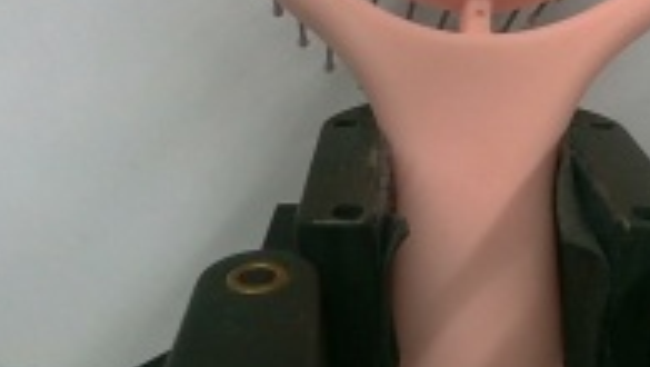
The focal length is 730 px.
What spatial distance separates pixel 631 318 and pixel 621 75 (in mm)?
67

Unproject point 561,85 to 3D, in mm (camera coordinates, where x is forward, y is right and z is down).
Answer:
(81, 27, -11)

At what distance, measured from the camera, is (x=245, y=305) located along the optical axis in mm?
72

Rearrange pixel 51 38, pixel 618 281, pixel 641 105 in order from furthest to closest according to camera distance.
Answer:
pixel 51 38 → pixel 641 105 → pixel 618 281

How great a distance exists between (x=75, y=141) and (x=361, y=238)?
3.35 inches

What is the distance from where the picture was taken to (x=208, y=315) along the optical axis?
71 mm

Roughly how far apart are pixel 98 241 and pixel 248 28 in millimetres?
48

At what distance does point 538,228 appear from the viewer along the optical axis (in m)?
0.081

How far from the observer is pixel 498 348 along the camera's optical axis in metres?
0.081

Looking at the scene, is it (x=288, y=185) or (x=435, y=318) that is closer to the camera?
(x=435, y=318)

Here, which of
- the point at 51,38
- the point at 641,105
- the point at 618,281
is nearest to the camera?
the point at 618,281

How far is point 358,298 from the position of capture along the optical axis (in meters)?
0.075

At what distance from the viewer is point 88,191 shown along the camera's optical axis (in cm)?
13.9

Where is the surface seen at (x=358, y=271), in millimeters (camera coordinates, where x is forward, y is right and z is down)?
(74, 4, 9)

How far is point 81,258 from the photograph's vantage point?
13.6cm

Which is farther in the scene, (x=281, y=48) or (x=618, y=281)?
(x=281, y=48)

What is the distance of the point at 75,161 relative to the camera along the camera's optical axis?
0.460 ft

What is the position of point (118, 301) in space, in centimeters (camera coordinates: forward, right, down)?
(13.4, -3.6, 2.1)

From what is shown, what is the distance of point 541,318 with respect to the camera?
3.20 inches

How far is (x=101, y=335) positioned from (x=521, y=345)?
8.1 centimetres

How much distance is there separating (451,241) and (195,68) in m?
0.074

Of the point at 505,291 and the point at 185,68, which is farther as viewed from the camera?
the point at 185,68
